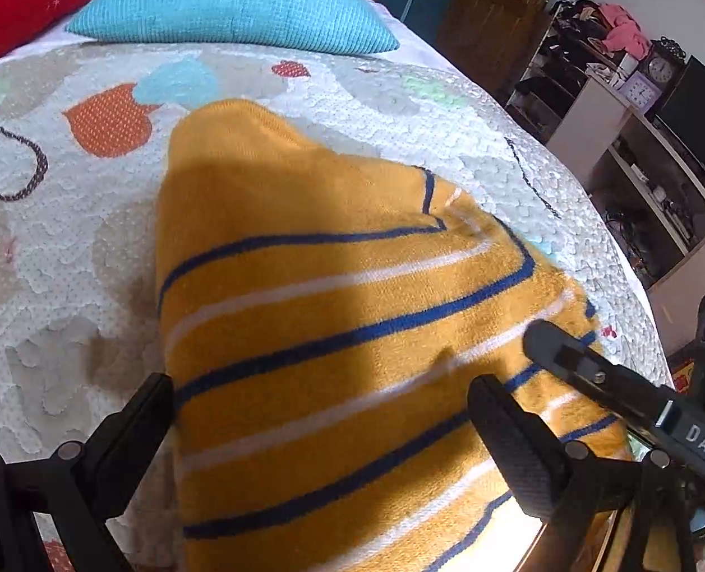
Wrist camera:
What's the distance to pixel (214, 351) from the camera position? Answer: 9.4 centimeters
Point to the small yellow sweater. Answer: (337, 348)
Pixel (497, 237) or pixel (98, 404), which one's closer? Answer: pixel (98, 404)
